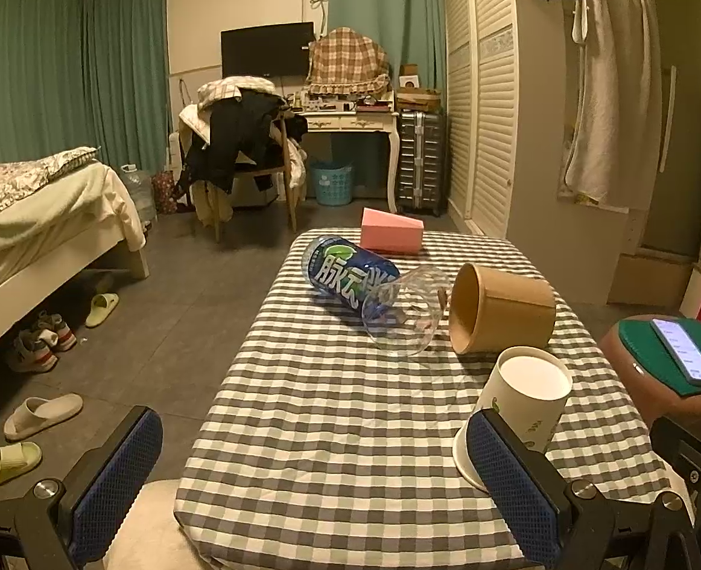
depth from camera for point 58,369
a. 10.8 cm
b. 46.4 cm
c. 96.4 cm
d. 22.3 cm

c.

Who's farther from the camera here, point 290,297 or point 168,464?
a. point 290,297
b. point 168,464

b.

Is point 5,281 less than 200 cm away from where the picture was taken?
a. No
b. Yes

b.

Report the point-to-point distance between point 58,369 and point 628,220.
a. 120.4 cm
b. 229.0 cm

b.

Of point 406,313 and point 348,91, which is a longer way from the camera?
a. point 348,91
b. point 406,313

a.

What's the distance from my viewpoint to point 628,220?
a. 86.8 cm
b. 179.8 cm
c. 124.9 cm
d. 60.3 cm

c.

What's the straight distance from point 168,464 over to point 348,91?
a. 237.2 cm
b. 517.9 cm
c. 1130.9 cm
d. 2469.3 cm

a.

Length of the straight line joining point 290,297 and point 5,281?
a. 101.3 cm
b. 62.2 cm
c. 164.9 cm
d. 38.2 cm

a.

